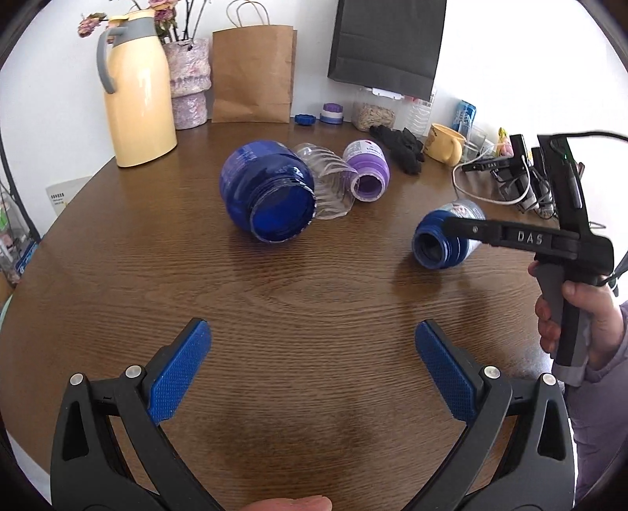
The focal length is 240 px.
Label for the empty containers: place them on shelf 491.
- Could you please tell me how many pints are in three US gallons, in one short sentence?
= There are 24 US pints in three US gallons.
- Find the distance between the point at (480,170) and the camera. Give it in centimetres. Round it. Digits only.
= 43
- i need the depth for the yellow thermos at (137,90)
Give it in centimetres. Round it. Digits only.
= 26
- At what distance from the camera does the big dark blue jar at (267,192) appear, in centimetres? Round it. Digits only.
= 18
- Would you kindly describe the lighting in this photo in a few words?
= Bright and fairly even
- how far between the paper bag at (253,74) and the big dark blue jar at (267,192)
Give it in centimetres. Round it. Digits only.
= 48
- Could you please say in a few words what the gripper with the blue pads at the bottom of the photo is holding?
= Nothing; it's open and empty
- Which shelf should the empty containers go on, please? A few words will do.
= Shelf 491
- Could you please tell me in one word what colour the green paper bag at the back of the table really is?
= Brown
